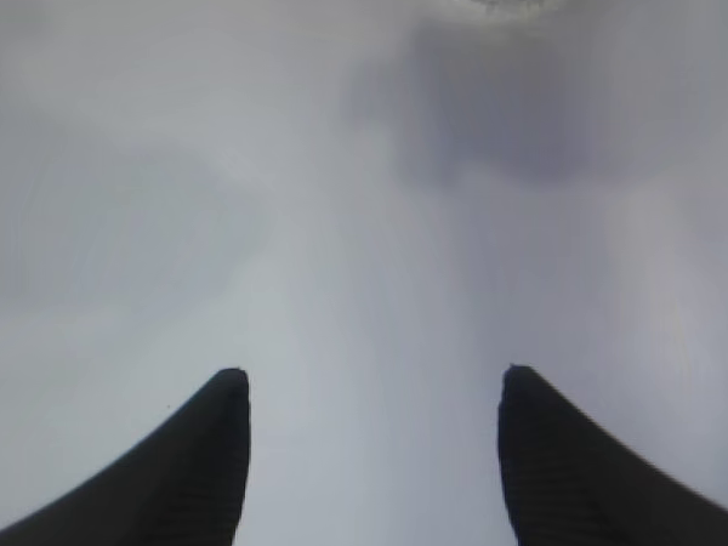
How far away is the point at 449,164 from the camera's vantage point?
0.241m

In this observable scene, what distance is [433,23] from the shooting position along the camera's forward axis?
234 mm

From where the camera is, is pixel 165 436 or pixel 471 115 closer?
pixel 165 436

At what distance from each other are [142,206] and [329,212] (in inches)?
2.99

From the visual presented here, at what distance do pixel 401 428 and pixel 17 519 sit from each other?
0.553 feet

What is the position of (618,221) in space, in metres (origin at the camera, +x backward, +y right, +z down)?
(-0.244, 0.103, -0.021)

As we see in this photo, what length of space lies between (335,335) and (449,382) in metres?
0.052

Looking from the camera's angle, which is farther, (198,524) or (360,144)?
(360,144)

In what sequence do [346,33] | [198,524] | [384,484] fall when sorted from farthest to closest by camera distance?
[384,484] → [346,33] → [198,524]

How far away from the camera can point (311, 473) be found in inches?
10.13

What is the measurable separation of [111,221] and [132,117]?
0.141ft

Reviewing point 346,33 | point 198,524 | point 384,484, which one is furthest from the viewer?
point 384,484

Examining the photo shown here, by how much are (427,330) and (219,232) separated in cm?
9.5

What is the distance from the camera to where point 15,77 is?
0.778 feet

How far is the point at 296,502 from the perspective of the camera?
0.259 metres

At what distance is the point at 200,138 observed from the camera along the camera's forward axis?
240 mm

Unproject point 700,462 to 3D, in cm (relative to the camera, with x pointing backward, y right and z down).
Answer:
(-25.6, 14.2, 8.0)

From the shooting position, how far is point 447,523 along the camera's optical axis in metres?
0.260

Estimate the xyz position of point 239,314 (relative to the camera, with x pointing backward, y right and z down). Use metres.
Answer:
(-0.249, -0.052, 0.017)

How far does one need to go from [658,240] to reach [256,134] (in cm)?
16.9

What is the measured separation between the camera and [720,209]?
0.243 metres

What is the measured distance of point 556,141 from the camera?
0.240 meters

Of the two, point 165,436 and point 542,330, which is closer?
point 165,436
